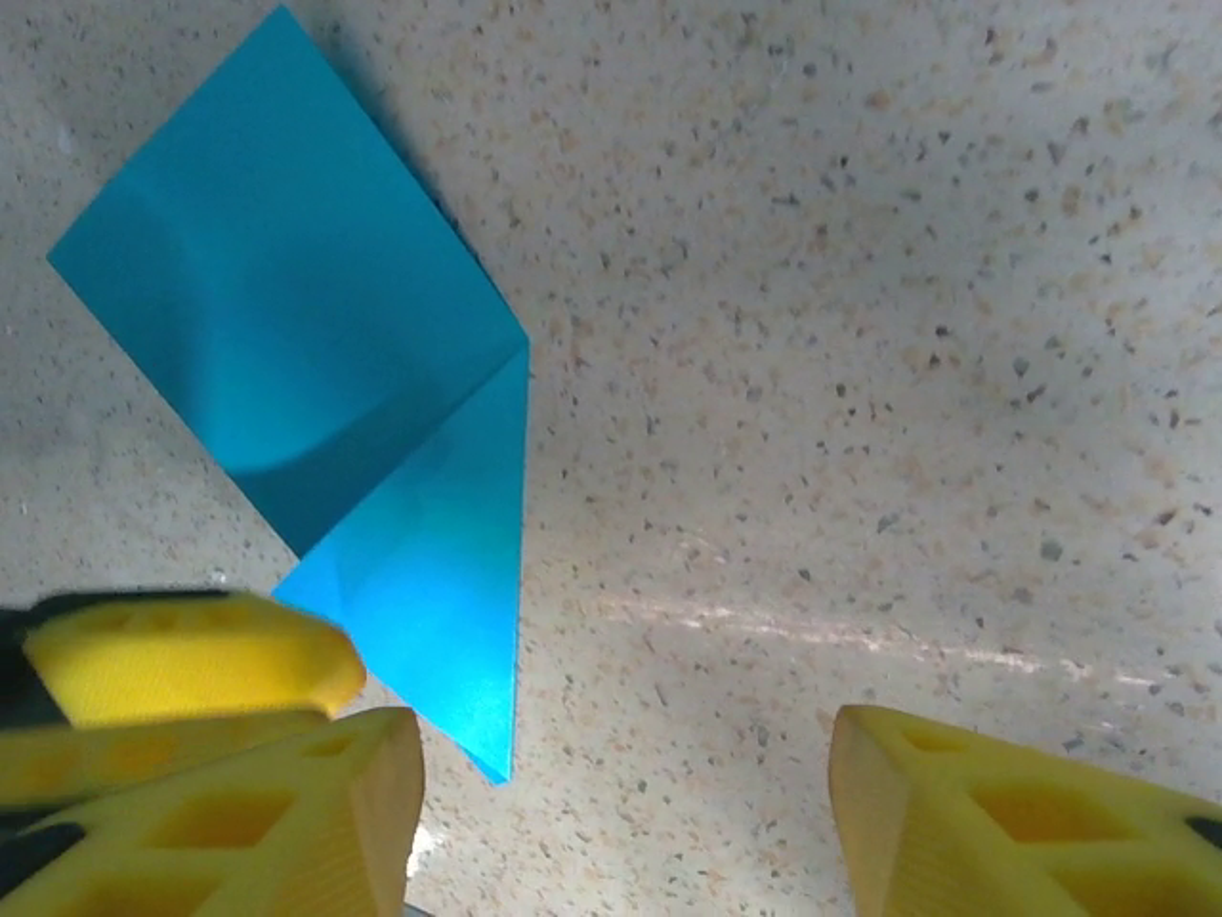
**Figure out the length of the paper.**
The estimated length of the paper is 0.169 m.

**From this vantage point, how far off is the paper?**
From where the picture was taken, the paper is about 0.203 m away.

